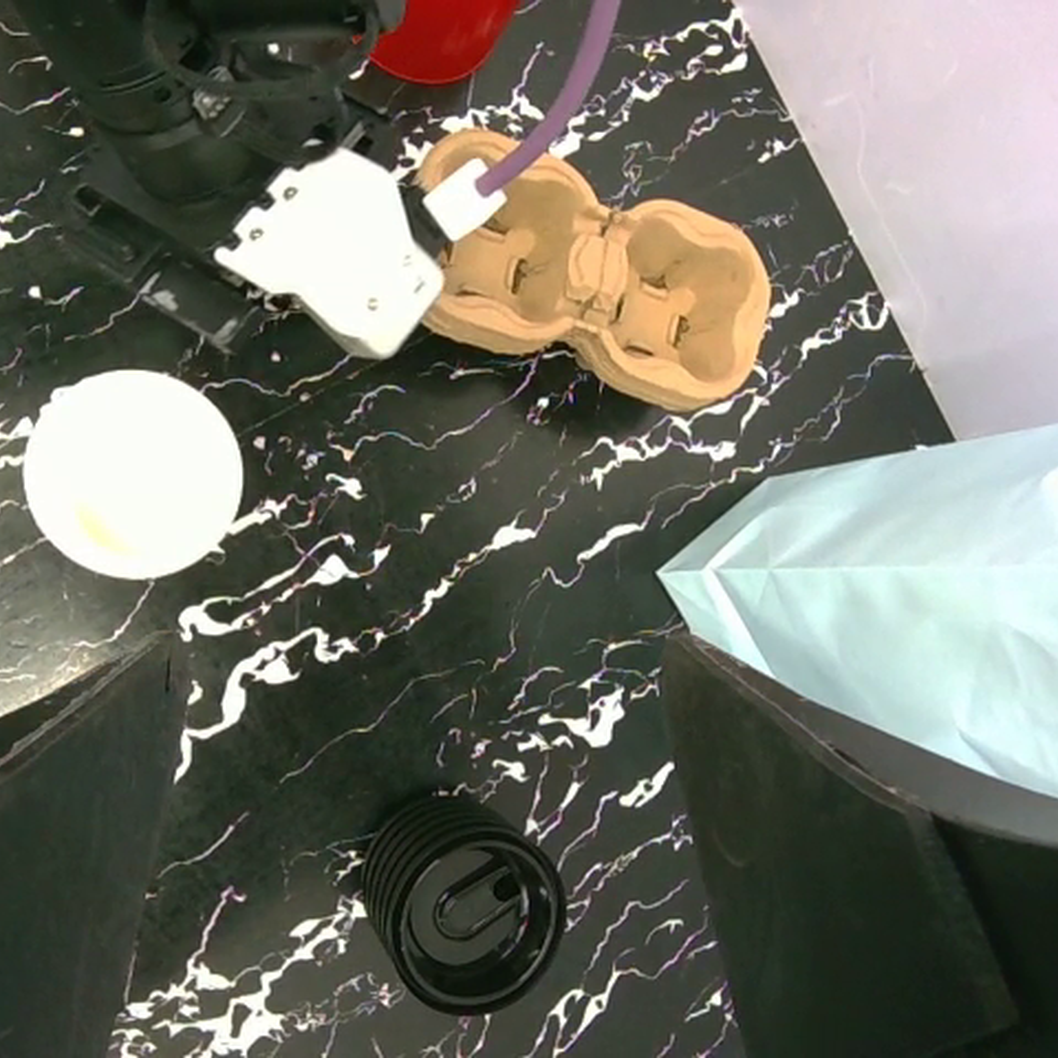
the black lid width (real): 0.104 m
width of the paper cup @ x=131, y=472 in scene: 0.087 m
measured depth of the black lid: 0.427 m
